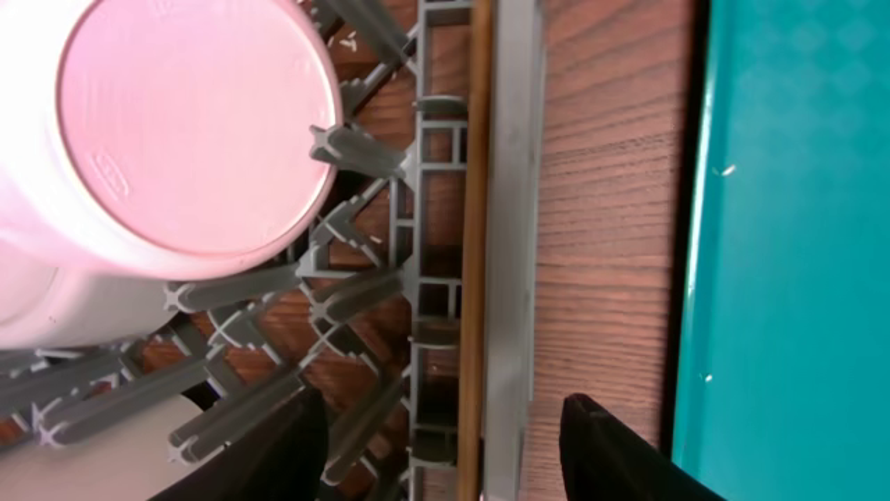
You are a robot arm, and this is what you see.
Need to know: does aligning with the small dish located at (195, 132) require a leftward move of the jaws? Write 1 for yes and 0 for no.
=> 1
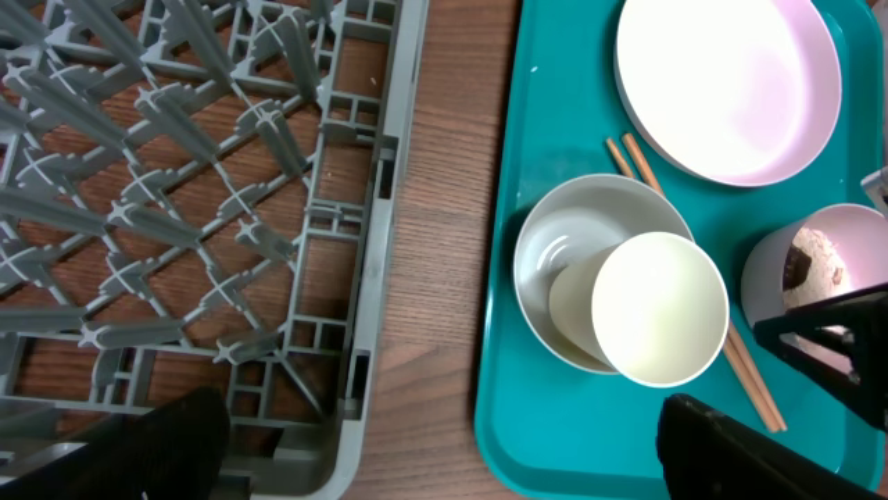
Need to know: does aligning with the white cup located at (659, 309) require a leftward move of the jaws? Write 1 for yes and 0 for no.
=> 0
